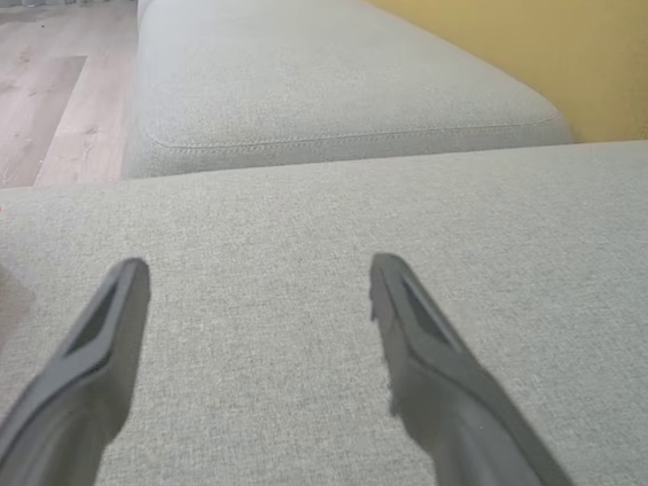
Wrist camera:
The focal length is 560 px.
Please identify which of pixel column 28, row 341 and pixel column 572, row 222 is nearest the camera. pixel column 28, row 341
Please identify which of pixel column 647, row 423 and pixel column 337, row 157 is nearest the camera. pixel column 647, row 423
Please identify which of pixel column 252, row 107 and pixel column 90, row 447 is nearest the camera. pixel column 90, row 447
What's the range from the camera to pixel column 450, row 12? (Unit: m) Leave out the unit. 1.079
